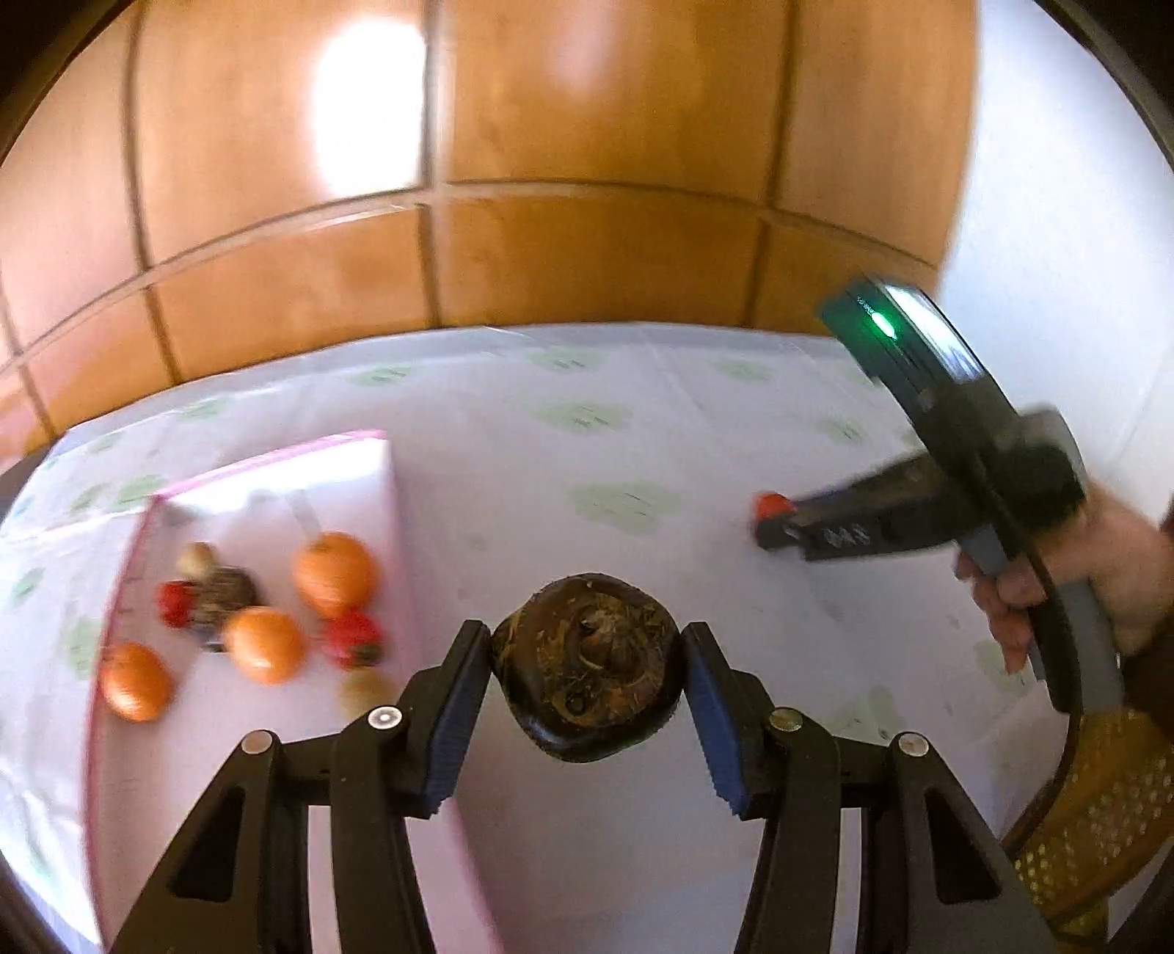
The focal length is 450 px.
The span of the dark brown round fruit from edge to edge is 4.6 centimeters.
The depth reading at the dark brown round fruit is 9.9 centimeters.
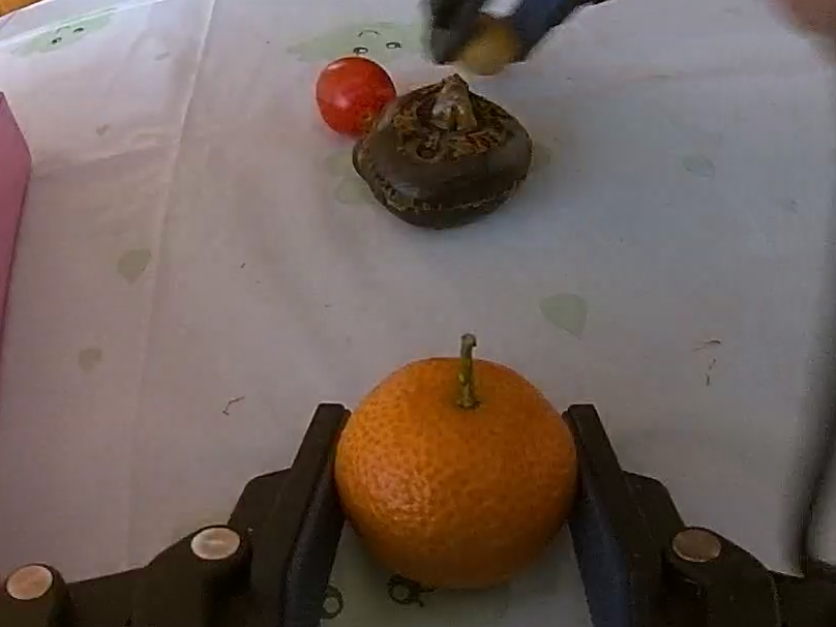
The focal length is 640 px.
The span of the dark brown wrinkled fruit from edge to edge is 4.3 centimeters.
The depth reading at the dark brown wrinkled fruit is 16.3 centimeters.
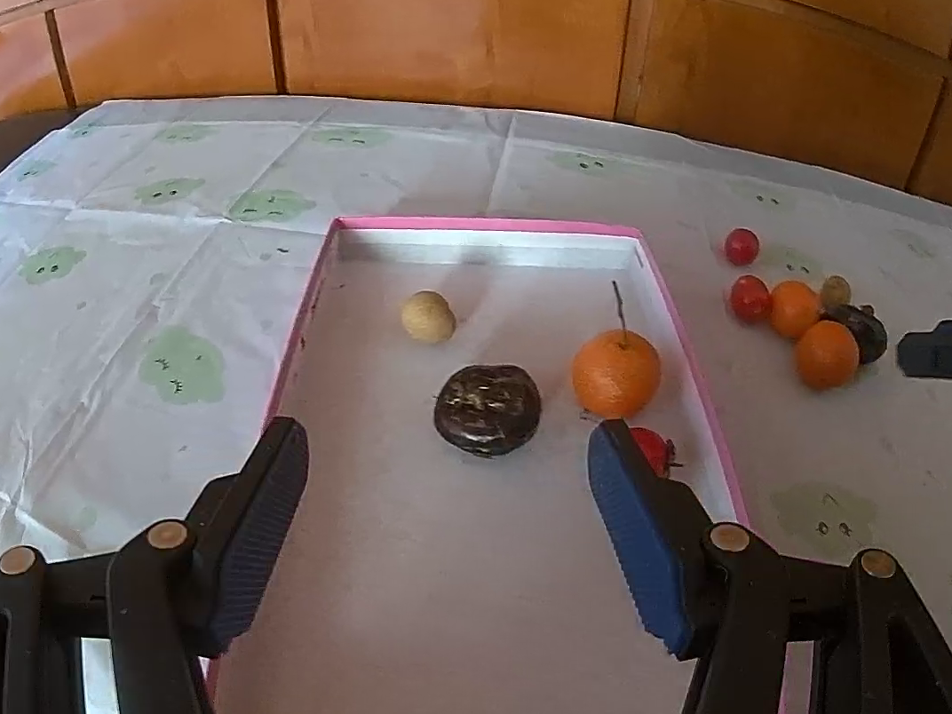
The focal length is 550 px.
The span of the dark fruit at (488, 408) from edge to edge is 4.5 centimeters.
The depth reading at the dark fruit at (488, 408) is 22.0 centimeters.
